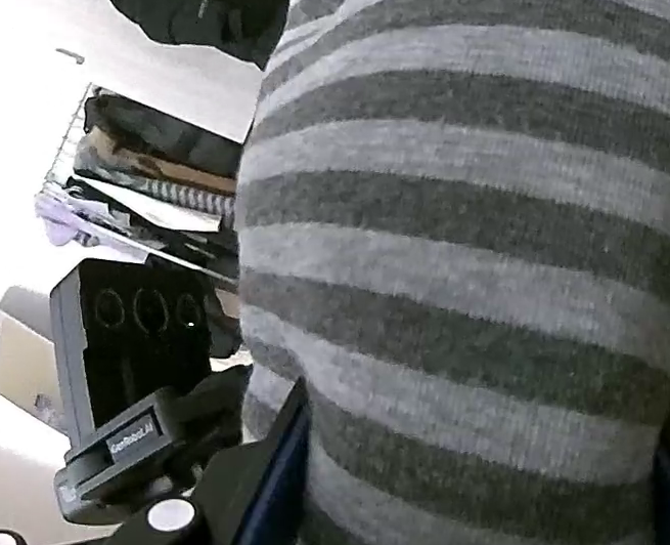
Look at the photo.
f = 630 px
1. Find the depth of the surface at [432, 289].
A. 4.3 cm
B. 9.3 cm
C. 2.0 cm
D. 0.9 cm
B
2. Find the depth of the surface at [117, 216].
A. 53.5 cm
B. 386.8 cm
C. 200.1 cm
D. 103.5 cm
C
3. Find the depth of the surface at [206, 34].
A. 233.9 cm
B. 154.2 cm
B
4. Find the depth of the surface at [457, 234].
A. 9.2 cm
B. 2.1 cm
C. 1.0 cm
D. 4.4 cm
A
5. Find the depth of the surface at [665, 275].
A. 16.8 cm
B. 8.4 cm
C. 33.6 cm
B
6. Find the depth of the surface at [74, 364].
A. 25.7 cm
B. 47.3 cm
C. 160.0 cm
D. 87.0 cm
A
